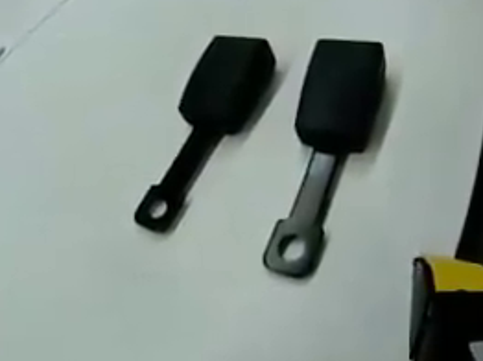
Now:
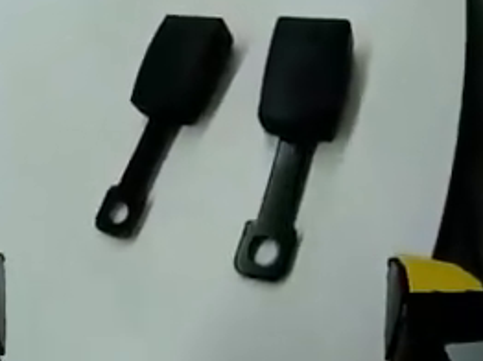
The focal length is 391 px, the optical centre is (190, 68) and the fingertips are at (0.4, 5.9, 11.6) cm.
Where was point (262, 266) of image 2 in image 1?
[290, 262]
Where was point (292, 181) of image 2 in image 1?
[323, 186]
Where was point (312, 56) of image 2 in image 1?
[347, 74]
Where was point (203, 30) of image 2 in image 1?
[248, 49]
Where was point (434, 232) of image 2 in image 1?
[456, 235]
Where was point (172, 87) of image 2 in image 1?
[217, 99]
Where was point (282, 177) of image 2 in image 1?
[315, 183]
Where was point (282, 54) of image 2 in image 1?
[320, 72]
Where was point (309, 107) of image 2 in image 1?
[342, 120]
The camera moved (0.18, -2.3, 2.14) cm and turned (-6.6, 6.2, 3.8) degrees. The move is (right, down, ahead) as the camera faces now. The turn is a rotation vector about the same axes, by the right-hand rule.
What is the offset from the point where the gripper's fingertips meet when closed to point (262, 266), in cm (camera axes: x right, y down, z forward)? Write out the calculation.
Same point in image 1: (290, 262)
Lens distortion: significant, but it mostly cancels in the depth
Without the rotation = (290, 262) rotated by (6.6, -6.2, -3.8) degrees = (253, 200)
Disparity in y = 200 - 266 = -66 px
Pixels from centre = 200 - 68 = 132 px
Depth = (focal length * move down - pixels from centre * move ahead) / disparity = (391 * (-2.3) - 132 * 2.14) / (-66) = (-899.3 - 282.48) / (-66) = -1181.78 / (-66) = 17.9 cm
Right of the camera ≈ 3.7 cm
Down from the camera ≈ 10.1 cm
Offset = (right, down, depth) - fingertips = (3.7, 10.1, 17.9) - (0.4, 5.9, 11.6) = (3.3, 4.2, 6.3) cm
Is that point where the fingertips would close? no
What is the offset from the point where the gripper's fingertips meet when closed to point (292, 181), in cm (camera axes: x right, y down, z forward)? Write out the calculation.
Same point in image 1: (323, 186)
Lens distortion: significant, but it mostly cancels in the depth
Without the rotation = (323, 186) rotated by (6.6, -6.2, -3.8) degrees = (280, 128)
Disparity in y = 128 - 181 = -53 px
Pixels from centre = 128 - 68 = 60 px
Depth = (focal length * move down - pixels from centre * move ahead) / disparity = (391 * (-2.3) - 60 * 2.14) / (-53) = (-899.3 - 128.4) / (-53) = -1027.7 / (-53) = 19.4 cm
Right of the camera ≈ 5.3 cm
Down from the camera ≈ 6.0 cm
Offset = (right, down, depth) - fingertips = (5.3, 6.0, 19.4) - (0.4, 5.9, 11.6) = (4.9, 0.1, 7.8) cm
Is that point where the fingertips would close? no
